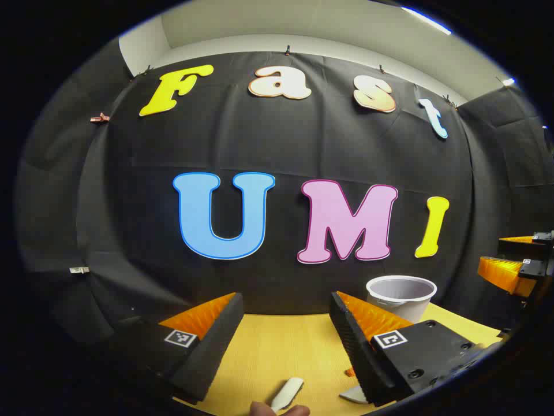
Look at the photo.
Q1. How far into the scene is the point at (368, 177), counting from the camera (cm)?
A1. 31.6 cm

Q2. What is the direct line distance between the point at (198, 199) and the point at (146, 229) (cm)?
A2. 13.6 cm

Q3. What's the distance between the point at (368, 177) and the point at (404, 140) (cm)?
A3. 16.1 cm

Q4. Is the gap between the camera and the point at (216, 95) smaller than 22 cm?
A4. No

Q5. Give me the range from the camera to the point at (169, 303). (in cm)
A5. 30.8 cm

